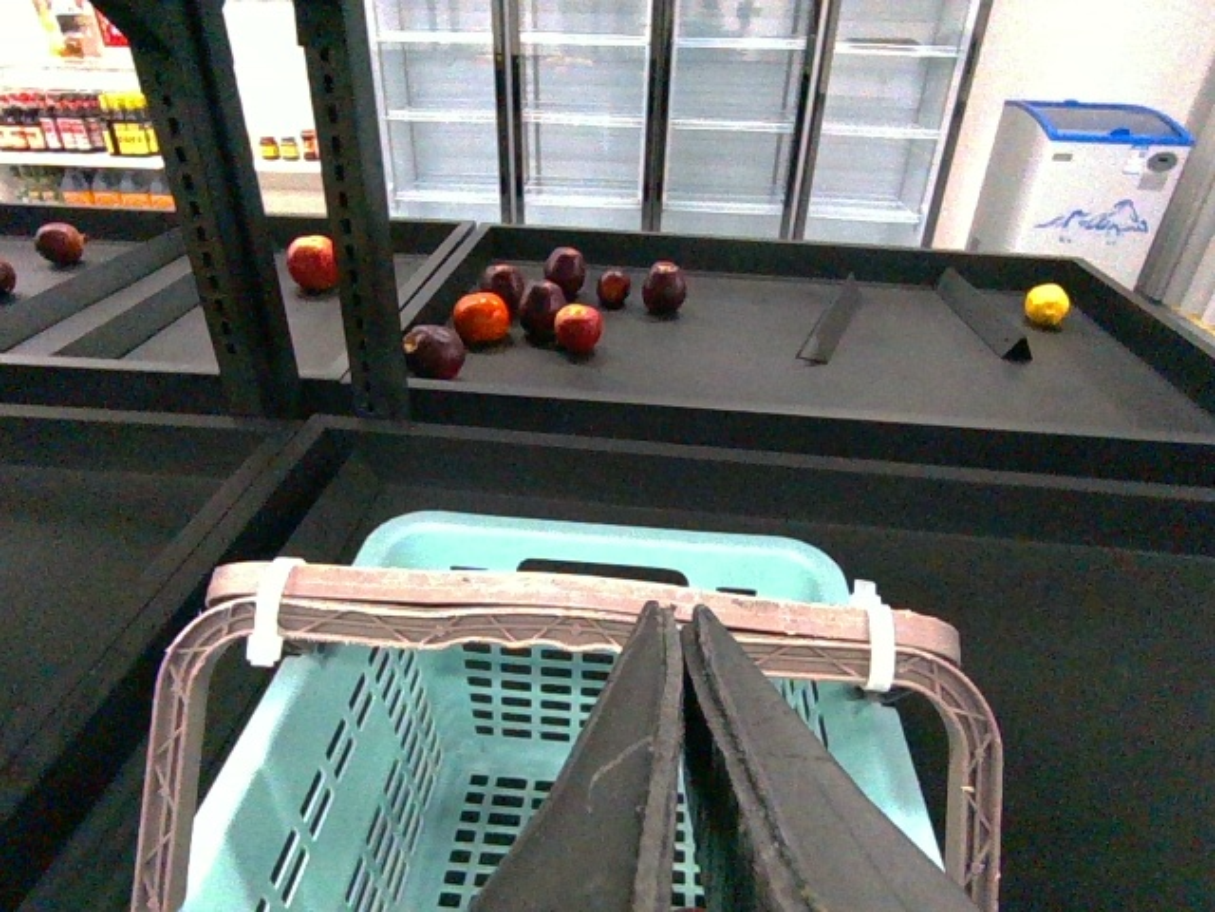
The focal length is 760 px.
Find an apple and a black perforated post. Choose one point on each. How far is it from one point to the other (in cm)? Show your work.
Apple: at (579, 323), depth ~ 114.9 cm
Black perforated post: at (361, 189), depth ~ 68.7 cm
Difference across the image ~ 18.6 cm
Depth difference = 114.9 - 68.7 = 46.2 cm
Distance = sqrt(difference across the image**2 + depth difference**2) = sqrt(18.6**2 + 46.2**2) = 49.8 cm
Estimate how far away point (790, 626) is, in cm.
24.6
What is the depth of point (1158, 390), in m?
1.134
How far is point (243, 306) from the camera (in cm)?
78.9
